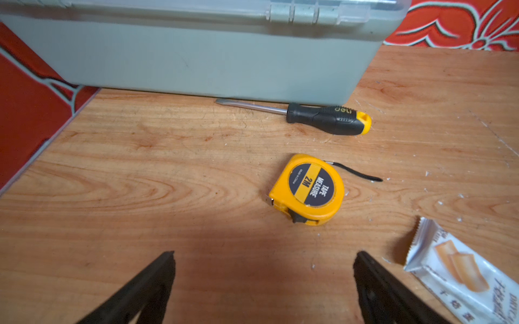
The side offset from the fingertips to the yellow tape measure located at (x=307, y=192) works out to 4.0 centimetres right.
To be in line with the white packet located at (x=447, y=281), the fingertips should slide 13.4 centimetres right.
Counting only the direction the gripper points, the yellow tape measure located at (x=307, y=192) is ahead of the jaw tips by 6.7 centimetres.
Lining up the fingers on the screwdriver means moving them 8.5 centimetres right and 2.9 centimetres up.
The tool-frame vertical offset from the gripper line to the white packet comes out to 4.7 centimetres down.
The fingertips would draw even with the screwdriver after a forward move of 14.3 centimetres.
The distance from the camera to the white packet is 13.1 centimetres.
